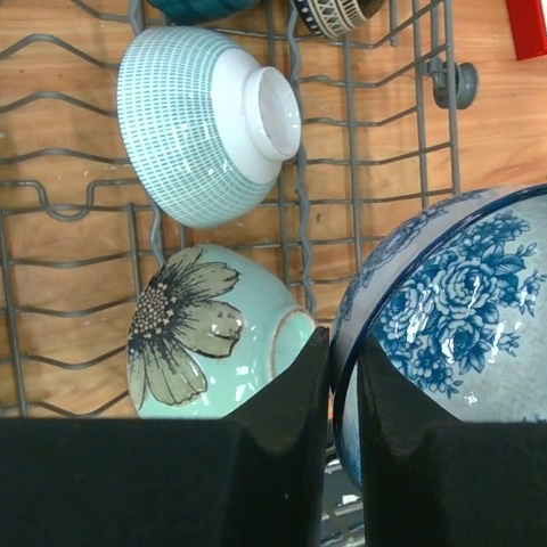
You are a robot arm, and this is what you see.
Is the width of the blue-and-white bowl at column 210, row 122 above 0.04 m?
Yep.
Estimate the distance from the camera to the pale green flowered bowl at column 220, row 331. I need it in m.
0.243 m.
